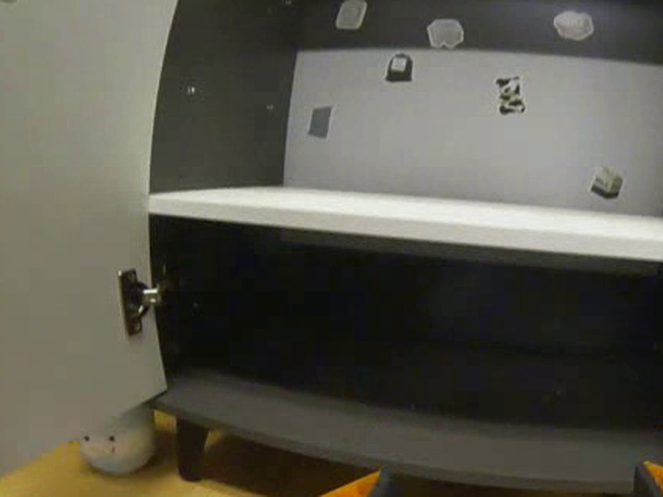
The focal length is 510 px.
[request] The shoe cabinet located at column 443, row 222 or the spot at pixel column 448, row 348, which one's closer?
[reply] shoe cabinet located at column 443, row 222
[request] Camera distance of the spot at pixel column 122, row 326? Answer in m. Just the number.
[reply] 0.411
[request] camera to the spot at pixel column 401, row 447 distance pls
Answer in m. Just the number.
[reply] 0.359
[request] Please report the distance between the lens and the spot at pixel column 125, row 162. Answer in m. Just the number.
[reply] 0.400
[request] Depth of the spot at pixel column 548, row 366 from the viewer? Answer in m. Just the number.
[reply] 0.498
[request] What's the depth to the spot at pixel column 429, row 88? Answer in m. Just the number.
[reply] 0.593
